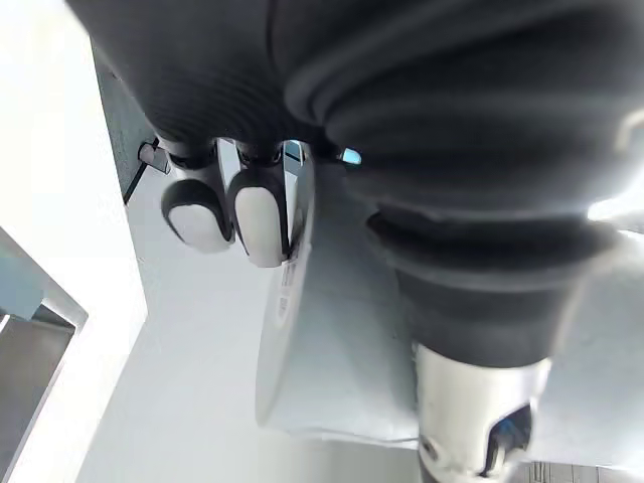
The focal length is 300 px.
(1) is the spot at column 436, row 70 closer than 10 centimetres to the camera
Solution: yes
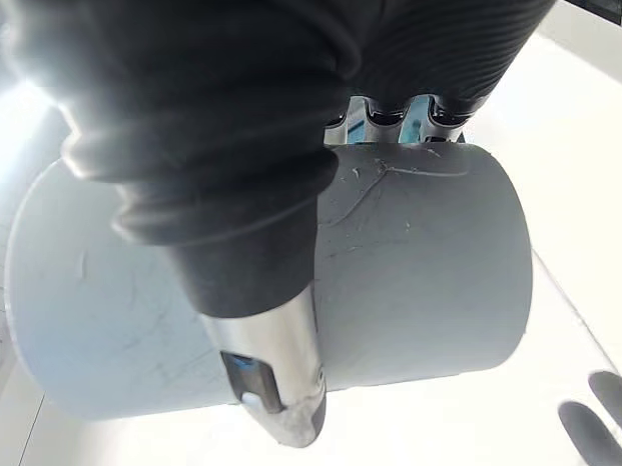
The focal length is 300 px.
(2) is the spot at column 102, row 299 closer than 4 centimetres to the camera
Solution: no
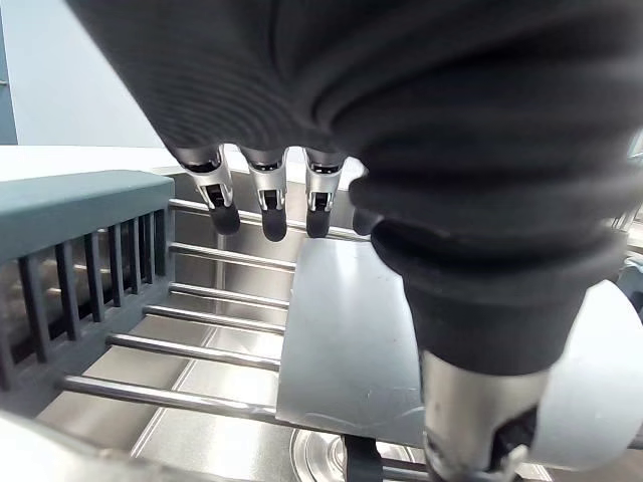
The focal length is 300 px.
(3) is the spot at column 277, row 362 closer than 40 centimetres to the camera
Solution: yes
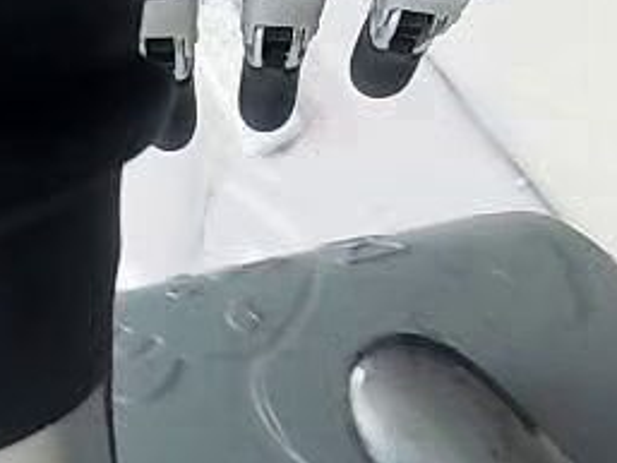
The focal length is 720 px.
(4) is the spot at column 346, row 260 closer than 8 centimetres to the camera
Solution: no
